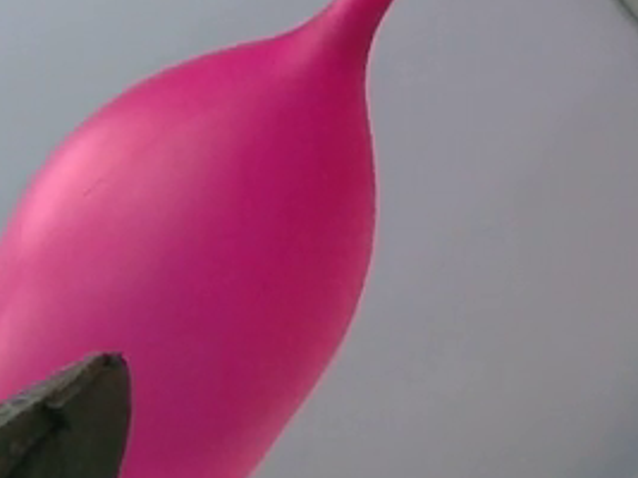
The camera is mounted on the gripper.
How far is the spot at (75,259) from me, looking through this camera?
19 centimeters.
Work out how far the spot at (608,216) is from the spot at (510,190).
11 centimeters.
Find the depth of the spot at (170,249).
19 centimeters.
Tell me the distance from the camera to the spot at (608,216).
93 centimeters.
